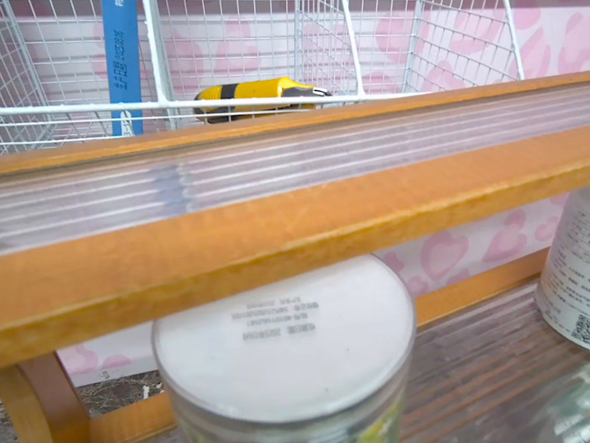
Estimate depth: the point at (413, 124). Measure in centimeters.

Approx. 15.5 cm

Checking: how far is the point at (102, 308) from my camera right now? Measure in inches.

Approx. 2.6 in

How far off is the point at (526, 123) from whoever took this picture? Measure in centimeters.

Approx. 14.6 cm

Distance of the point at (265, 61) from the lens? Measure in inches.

Approx. 13.9 in

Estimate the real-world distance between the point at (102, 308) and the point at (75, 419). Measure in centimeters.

Approx. 15.1 cm

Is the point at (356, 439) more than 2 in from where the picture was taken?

Yes

